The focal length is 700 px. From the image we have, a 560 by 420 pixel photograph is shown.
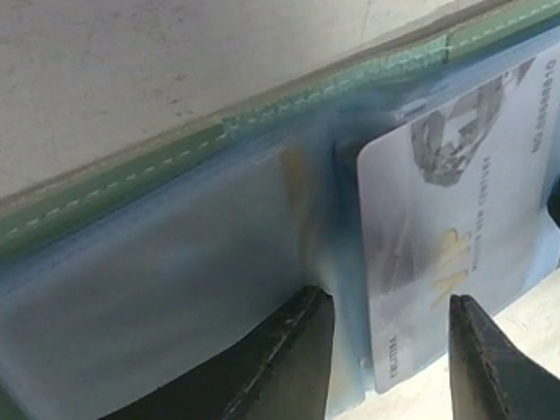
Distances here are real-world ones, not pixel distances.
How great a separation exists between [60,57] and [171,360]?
0.194ft

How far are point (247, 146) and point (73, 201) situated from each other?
0.03 metres

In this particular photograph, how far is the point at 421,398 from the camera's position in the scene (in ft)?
0.72

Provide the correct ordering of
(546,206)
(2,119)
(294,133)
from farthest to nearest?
(546,206) → (294,133) → (2,119)

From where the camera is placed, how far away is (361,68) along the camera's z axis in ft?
0.40

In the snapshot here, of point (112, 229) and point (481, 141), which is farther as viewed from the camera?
point (481, 141)

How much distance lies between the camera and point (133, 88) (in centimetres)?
10.8

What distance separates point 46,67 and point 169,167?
2.4cm

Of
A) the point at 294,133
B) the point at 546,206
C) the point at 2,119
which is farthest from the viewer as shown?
the point at 546,206

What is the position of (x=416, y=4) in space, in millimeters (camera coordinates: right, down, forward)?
(24, -37, 124)

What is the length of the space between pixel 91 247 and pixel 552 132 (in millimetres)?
103

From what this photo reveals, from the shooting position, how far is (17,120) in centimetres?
10.2

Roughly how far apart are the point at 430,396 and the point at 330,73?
0.14m

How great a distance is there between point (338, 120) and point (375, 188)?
1.5 centimetres

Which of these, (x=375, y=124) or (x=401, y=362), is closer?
(x=375, y=124)

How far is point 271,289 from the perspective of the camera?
0.14 metres

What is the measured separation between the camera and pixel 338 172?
13.0 cm

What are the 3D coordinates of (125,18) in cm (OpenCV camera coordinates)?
(-2.0, -2.6, 10.1)

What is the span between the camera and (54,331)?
116mm

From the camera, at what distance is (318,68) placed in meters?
0.12

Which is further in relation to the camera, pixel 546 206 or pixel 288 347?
pixel 546 206

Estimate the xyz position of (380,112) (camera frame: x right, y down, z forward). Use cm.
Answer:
(1.8, -1.7, 12.5)

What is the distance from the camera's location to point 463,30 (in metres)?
0.13
